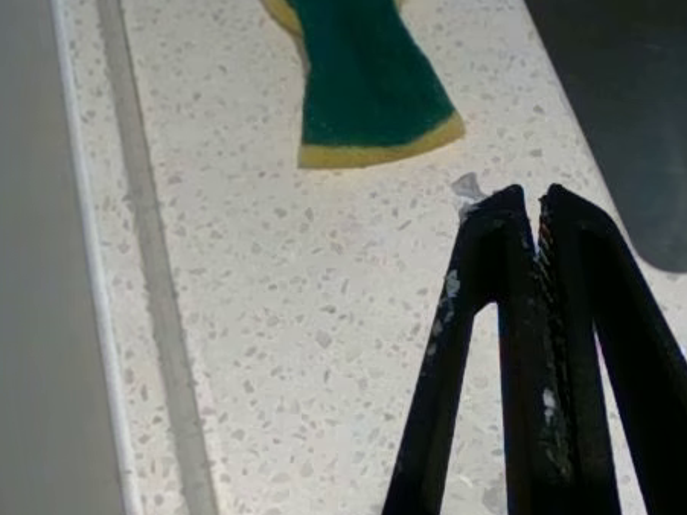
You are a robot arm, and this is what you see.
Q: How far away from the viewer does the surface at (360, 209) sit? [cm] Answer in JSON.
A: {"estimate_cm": 35.9}
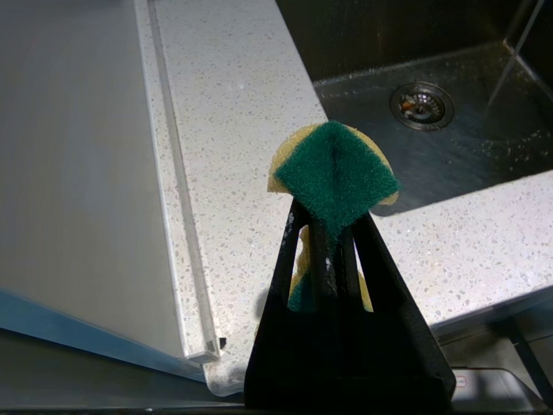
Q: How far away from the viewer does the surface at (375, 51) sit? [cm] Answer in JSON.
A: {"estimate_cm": 68.0}
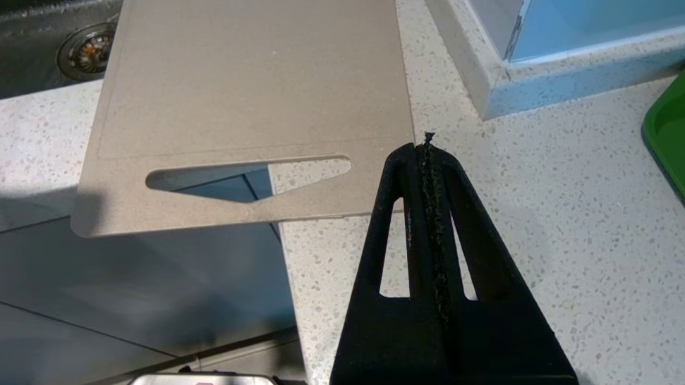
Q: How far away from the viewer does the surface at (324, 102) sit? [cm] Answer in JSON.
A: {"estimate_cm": 36.2}
